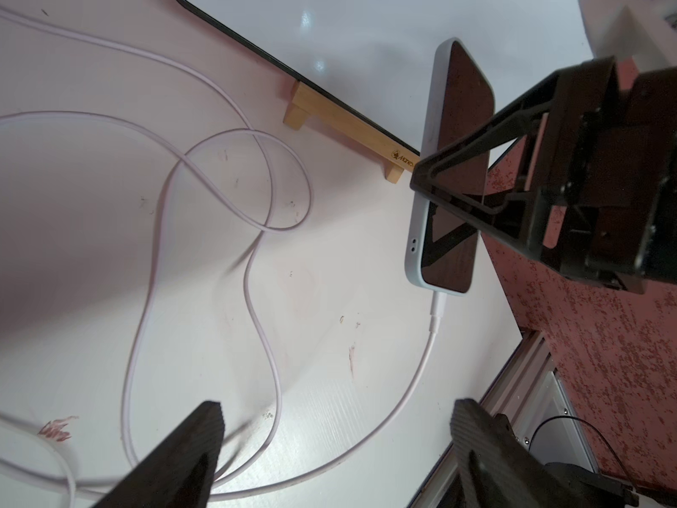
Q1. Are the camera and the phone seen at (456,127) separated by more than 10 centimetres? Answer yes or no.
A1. Yes

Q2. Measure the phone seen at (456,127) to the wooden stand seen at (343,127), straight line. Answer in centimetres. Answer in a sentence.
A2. distance from the phone seen at (456,127) to the wooden stand seen at (343,127) is roughly 15.5 centimetres

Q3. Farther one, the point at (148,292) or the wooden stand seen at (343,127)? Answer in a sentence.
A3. Between the wooden stand seen at (343,127) and the point at (148,292), the one that lies farther from the camera is the wooden stand seen at (343,127).

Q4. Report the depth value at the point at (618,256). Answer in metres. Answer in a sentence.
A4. In this image, the depth of the point at (618,256) is roughly 0.098 metres.

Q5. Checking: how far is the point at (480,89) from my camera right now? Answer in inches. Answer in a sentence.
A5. Measured from the camera, the point at (480,89) is 8.0 inches away.

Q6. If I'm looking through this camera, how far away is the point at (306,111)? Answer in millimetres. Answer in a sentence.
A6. The distance between the lens and the point at (306,111) is 295 millimetres.

